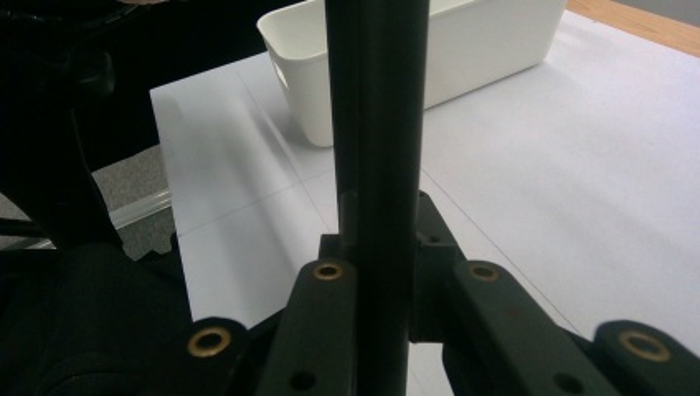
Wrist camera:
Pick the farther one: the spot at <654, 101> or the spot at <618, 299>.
the spot at <654, 101>
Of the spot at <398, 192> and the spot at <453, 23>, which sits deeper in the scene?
the spot at <453, 23>
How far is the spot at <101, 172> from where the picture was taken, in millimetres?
1383 mm
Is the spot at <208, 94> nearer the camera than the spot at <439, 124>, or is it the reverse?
the spot at <439, 124>
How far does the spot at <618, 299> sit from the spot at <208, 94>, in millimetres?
422 mm
